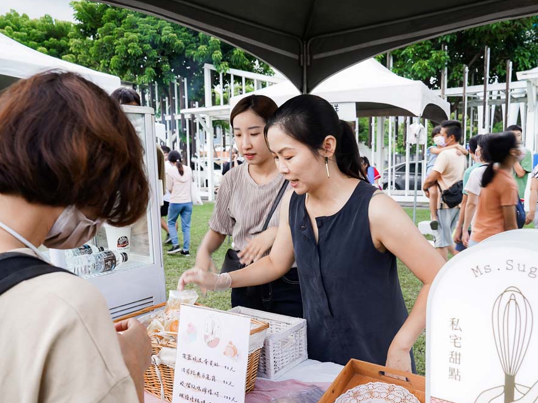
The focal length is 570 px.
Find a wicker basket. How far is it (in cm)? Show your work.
Pixel: (165, 372)
Endpoints: (149, 366), (260, 354)
Span in the image = √((260 − 149)² + (366 − 354)²) = 112 px
Actual span ≈ 28.6 cm
Depth = focal length × actual span / span in the image = 570 × 28.6 / 112 = 145.6 cm
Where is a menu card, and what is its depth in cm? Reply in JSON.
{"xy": [211, 375], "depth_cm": 129.9}
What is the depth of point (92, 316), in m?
0.880
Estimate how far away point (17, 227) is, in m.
0.958
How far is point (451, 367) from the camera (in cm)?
97.9
